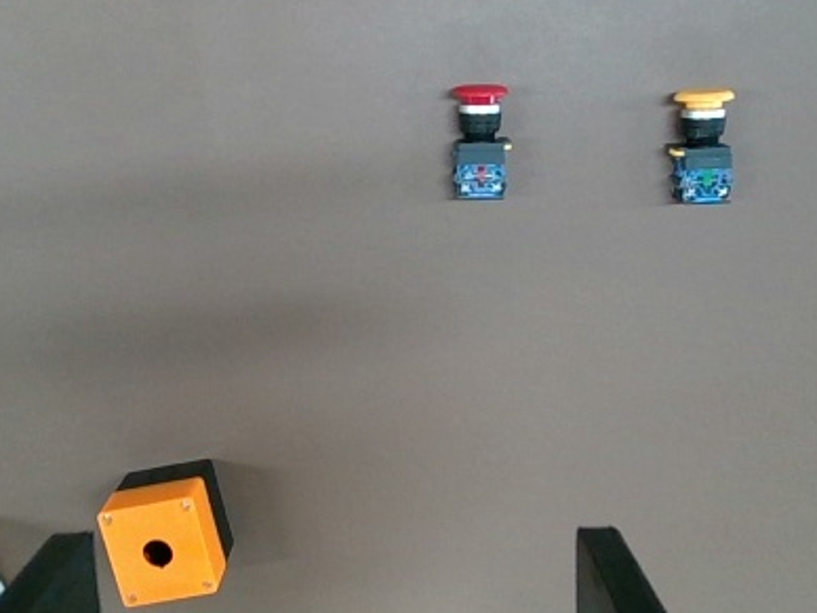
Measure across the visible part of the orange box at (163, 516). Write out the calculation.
Actual span ≈ 9.8 cm
Opposite edges: (155, 468), (177, 599)
Span in the image = √((177 − 155)² + (599 − 468)²) = 133 px
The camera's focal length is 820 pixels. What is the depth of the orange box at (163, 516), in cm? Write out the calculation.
Distance from the camera = focal length × actual span ÷ span in the image = 820 × 9.8 ÷ 133 = 60.4 cm
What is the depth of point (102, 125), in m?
0.586
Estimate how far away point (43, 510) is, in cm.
64.7
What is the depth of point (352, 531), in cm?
64.8
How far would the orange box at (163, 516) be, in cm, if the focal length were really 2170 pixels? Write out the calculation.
Distance from the camera = focal length × actual span ÷ span in the image = 2170 × 9.8 ÷ 133 = 159.9 cm
